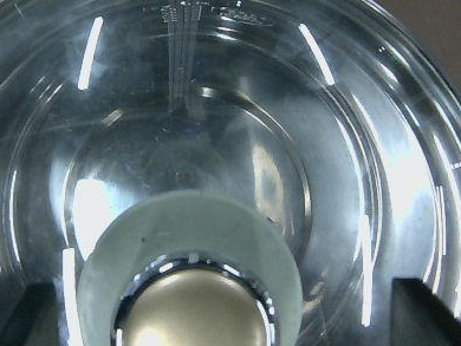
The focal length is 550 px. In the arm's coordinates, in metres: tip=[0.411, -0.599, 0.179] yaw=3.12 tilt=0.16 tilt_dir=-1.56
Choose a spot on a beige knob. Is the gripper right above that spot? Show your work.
Beige knob: pixel (195, 325)
Where the gripper would land: (218, 292)
Offset right in the picture ≈ -0.007 m
Offset up in the picture ≈ -0.003 m
Picture right, in the arm's axes = (cos(yaw), sin(yaw)) = (cos(3.12), sin(3.12)) = (-1.000, 0.022)
Picture up, in the arm's axes = (-sin(yaw), cos(yaw)) = (-0.022, -1.000)
Move = offset right × picture right + offset up × picture up = -0.007 × (-1.000, 0.022) + (-0.003) × (-0.022, -1.000) = (0.007, 0.003) m
Target = tip + move = (0.411, -0.599) + (0.007, 0.003) = (0.418, -0.596) m
Distance to move = √(0.007² + 0.003²) = 0.008 m
Lined up (within 0.02 m)? 0.008 < 0.02, so yes
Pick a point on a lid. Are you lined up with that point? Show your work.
Lid: pixel (135, 76)
Where the gripper would land: (218, 292)
Offset right in the picture ≈ -0.034 m
Offset up in the picture ≈ 0.073 m
Picture right, in the arm's axes = (cos(yaw), sin(yaw)) = (cos(3.12), sin(3.12)) = (-1.000, 0.022)
Picture up, in the arm's axes = (-sin(yaw), cos(yaw)) = (-0.022, -1.000)
Move = offset right × picture right + offset up × picture up = -0.034 × (-1.000, 0.022) + 0.073 × (-0.022, -1.000) = (0.032, -0.074) m
Target = tip + move = (0.411, -0.599) + (0.032, -0.074) = (0.443, -0.673) m
Distance to move = √(0.032² + (-0.074)²) = 0.081 m
Lined up (within 0.02 m)? 0.081 ≥ 0.02, so no
